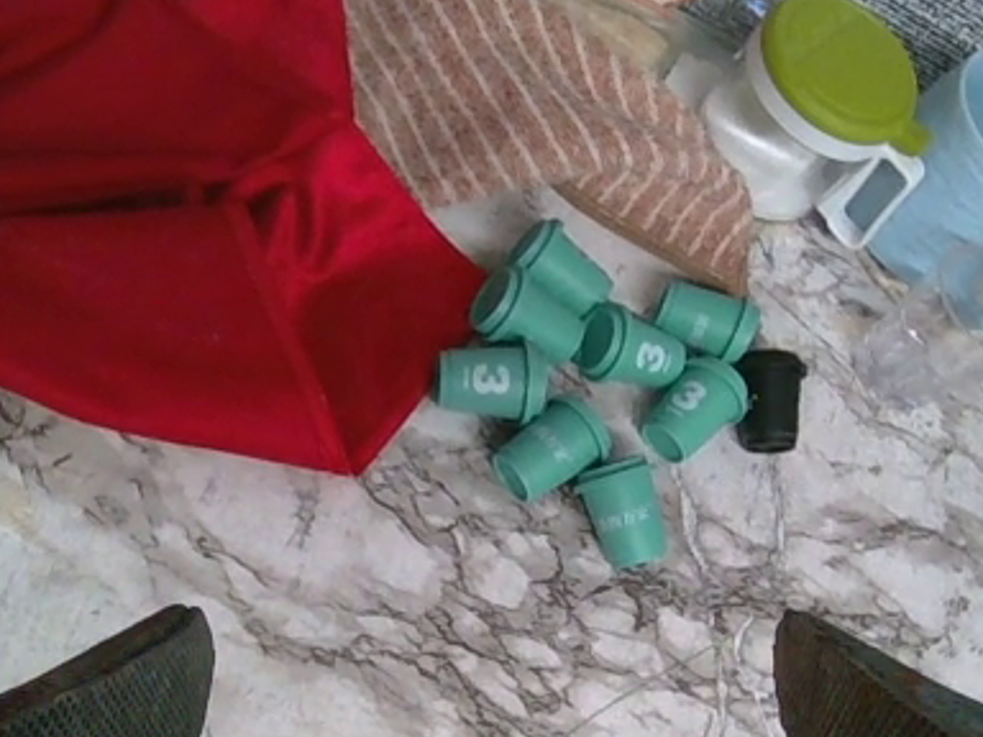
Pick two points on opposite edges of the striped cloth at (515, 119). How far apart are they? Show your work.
Actual size ≈ 9.6 cm
Edge pixels: (452, 203), (583, 32)
Apparent size = √((583 - 452)² + (203 - 32)²) = 215 px
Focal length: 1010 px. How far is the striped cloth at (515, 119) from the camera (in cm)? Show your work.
Distance from the camera = focal length · actual size / apparent size = 1010 · 9.6 / 215 = 45.1 cm
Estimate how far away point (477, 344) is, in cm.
43.8
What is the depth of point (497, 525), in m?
0.417
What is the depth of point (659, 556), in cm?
41.8
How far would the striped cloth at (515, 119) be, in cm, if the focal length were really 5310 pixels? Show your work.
Distance from the camera = focal length · actual size / apparent size = 5310 · 9.6 / 215 = 237.1 cm
